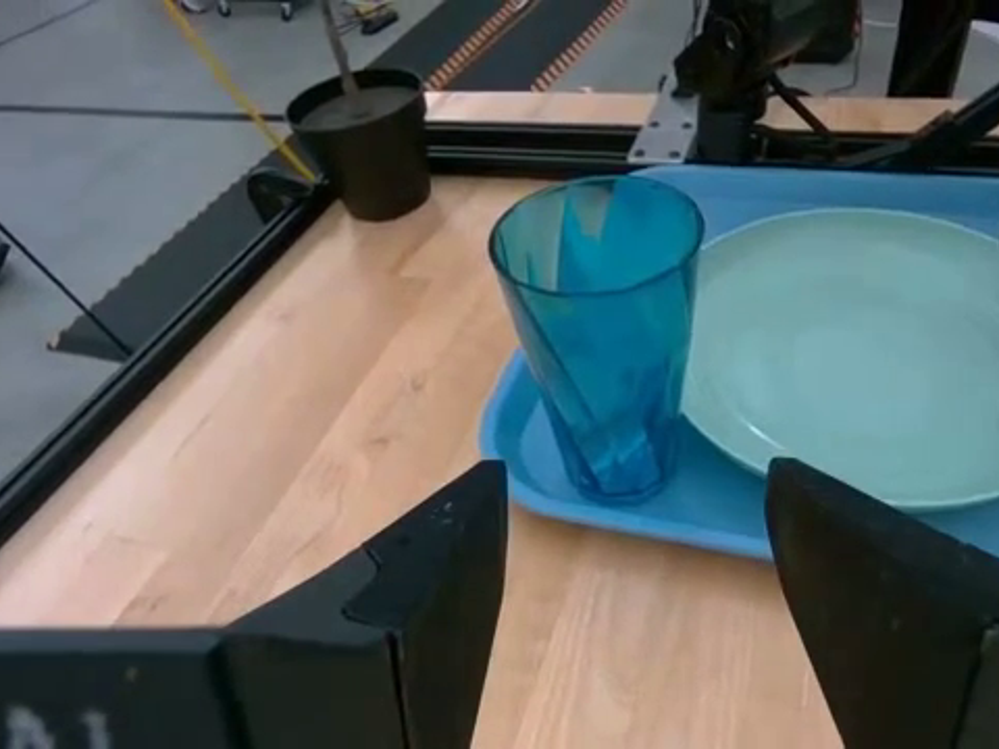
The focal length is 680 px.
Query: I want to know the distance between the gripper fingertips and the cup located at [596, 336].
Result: approx. 17.3 cm
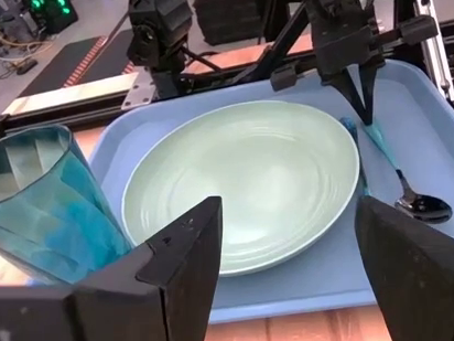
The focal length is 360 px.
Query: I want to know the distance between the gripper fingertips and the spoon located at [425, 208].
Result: approx. 25.4 cm
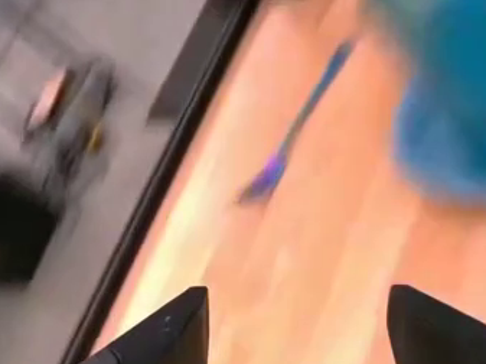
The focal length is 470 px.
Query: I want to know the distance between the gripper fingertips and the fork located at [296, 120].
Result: approx. 39.0 cm
